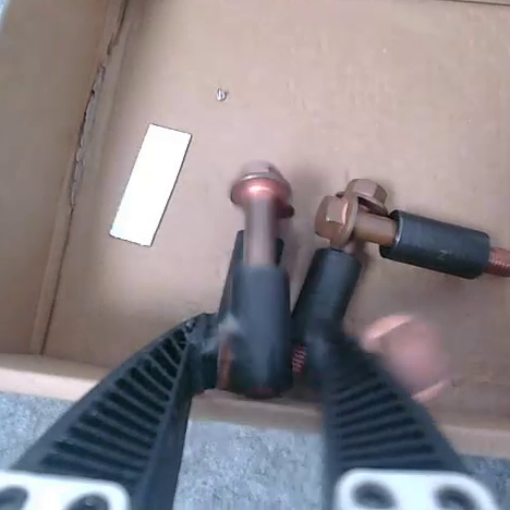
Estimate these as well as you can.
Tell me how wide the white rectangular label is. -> 0.019 metres.
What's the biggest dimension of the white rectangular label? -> 0.050 metres.
